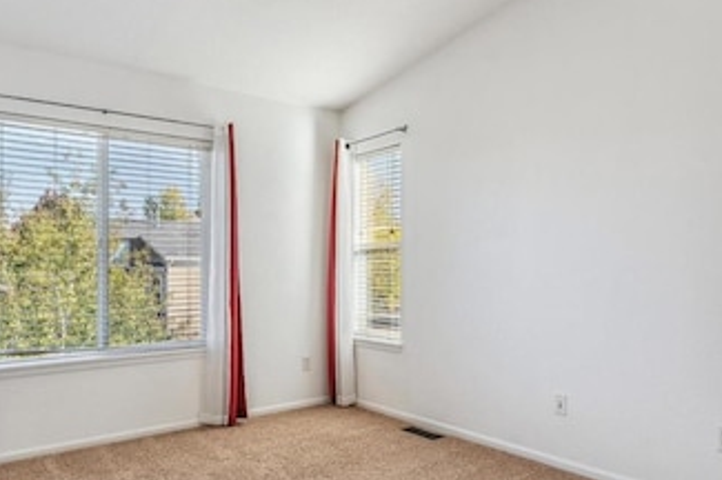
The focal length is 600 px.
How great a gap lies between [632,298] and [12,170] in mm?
3772

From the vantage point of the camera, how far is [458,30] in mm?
4269

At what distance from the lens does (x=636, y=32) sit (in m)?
3.31

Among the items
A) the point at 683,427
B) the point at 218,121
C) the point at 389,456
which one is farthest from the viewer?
the point at 218,121

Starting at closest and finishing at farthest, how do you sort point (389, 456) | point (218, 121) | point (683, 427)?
point (683, 427) → point (389, 456) → point (218, 121)

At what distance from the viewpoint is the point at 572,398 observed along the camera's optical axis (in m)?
3.47

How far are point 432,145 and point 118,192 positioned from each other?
2.28 meters

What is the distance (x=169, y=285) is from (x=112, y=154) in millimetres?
1008

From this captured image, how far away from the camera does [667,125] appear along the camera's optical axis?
314 cm

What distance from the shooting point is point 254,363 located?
472cm

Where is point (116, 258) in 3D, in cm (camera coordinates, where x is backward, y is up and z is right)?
(-414, -15, -172)

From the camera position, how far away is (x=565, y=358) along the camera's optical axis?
353 cm

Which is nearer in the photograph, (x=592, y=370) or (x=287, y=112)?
(x=592, y=370)

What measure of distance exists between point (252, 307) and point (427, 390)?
1523 millimetres

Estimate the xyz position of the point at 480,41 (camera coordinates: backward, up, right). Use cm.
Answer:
(-417, 134, 81)

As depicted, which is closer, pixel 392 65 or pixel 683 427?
pixel 683 427

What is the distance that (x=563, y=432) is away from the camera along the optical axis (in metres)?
3.50

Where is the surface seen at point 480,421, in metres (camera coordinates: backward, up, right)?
(-4.00, -1.25, 0.81)

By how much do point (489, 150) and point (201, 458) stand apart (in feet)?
9.05

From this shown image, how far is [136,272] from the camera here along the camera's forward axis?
4231mm

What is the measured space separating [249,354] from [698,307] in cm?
315

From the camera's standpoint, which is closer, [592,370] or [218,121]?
[592,370]

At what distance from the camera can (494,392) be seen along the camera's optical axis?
393 cm
